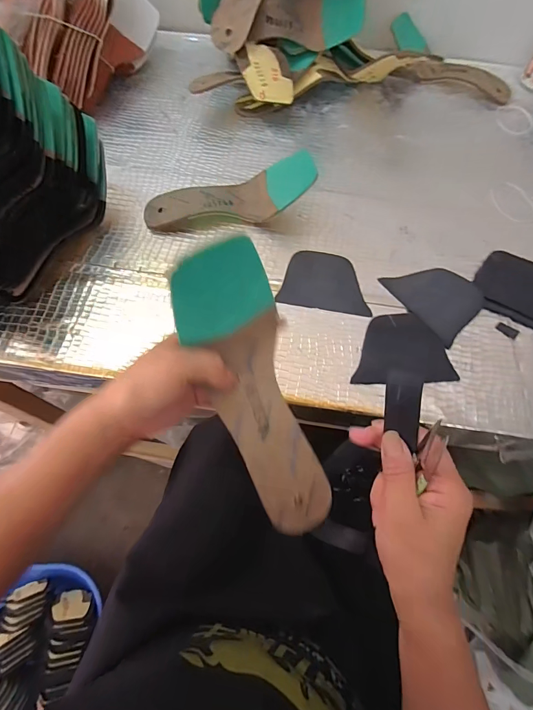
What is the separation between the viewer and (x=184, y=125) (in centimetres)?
58.4

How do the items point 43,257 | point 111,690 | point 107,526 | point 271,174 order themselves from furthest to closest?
point 107,526, point 271,174, point 43,257, point 111,690

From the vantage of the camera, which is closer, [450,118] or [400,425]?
[400,425]

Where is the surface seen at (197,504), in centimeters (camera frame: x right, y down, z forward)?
(-9.1, 19.8, 47.6)

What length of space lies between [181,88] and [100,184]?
11.68 inches

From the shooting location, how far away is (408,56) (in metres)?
0.54

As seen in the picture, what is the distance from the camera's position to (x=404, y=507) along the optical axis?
10.28 inches

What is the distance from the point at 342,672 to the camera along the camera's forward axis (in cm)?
39.5

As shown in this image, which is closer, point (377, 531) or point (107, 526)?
point (377, 531)

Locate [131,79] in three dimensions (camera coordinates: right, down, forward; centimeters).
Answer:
(-23.6, -48.2, 63.0)

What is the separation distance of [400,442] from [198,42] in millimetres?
817

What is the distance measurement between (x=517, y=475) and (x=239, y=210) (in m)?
0.78

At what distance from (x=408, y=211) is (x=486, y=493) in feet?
2.55

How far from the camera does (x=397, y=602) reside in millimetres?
267

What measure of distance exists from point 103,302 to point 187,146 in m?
0.30

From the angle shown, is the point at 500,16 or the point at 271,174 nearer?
the point at 271,174

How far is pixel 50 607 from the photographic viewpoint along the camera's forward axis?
0.77m

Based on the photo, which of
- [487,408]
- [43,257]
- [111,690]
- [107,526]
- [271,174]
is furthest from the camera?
[107,526]

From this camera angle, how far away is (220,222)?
493mm

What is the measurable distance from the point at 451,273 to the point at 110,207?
0.47 metres

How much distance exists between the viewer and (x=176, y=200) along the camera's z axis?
0.49 meters

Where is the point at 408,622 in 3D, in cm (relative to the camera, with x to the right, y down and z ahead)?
(10.5, 19.8, 26.7)

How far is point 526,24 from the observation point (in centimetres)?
62.0
